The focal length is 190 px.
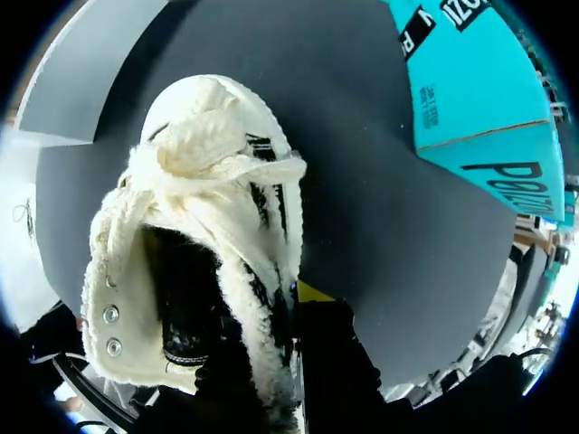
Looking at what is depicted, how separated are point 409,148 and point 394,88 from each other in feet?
0.232

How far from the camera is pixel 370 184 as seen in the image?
16.3 cm

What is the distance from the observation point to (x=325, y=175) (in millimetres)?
160

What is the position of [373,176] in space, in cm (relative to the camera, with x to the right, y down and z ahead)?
(7.6, -3.5, 16.2)

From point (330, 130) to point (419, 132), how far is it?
3.75 inches

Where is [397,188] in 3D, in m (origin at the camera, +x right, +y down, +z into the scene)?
(0.105, -0.025, 0.165)

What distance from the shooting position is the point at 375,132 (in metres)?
0.157

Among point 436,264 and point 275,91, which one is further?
point 436,264

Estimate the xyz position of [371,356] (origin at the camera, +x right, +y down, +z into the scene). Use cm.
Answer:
(11.3, 19.7, 19.3)

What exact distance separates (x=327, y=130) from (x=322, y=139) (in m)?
0.010

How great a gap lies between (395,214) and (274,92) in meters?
0.163

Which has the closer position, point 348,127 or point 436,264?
point 348,127

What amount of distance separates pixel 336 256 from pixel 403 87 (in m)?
0.201

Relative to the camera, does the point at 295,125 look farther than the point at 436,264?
No

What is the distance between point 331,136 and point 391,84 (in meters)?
0.102

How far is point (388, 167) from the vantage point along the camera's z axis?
162 millimetres

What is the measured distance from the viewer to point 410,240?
0.172 m

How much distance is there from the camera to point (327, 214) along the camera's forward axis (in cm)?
16.5

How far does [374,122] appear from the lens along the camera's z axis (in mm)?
155

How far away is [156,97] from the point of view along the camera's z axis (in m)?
0.141

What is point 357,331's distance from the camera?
0.601 ft
